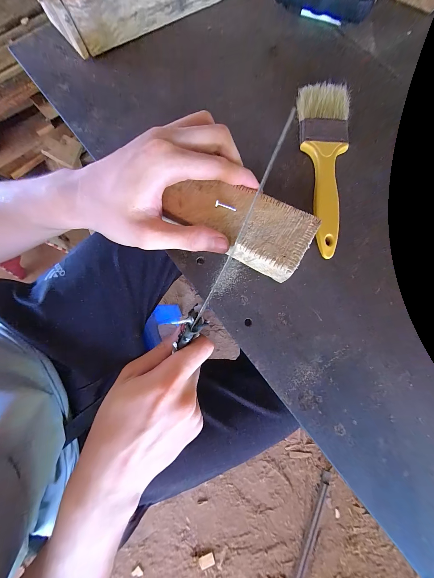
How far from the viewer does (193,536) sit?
0.77 metres

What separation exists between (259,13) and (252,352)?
0.39 m

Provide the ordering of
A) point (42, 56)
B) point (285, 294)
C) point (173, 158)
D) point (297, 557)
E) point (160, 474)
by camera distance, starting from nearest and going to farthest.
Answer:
point (173, 158)
point (285, 294)
point (42, 56)
point (160, 474)
point (297, 557)

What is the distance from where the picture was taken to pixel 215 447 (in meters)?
0.32

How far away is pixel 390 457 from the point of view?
0.547 ft

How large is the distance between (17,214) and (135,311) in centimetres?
22.0

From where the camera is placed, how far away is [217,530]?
0.78 m

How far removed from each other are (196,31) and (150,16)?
55 millimetres

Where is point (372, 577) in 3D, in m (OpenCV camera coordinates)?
(0.553, 1.027, 0.770)

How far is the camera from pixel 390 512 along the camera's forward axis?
0.16m

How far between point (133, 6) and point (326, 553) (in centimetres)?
144.7

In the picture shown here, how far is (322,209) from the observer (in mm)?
196

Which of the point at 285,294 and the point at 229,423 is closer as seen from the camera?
the point at 285,294

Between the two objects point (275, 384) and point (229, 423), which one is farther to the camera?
point (229, 423)

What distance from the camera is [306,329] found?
0.19 meters

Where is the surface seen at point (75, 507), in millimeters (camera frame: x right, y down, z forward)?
(-102, 157, 156)

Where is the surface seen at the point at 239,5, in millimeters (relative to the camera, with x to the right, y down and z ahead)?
(28, -357, 272)

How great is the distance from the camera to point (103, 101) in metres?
0.24

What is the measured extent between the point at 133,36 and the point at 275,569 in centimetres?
141.4

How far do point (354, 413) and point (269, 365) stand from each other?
75 mm

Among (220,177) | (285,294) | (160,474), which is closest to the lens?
(220,177)

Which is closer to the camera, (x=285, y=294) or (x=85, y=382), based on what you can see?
(x=285, y=294)

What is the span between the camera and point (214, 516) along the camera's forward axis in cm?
79.0
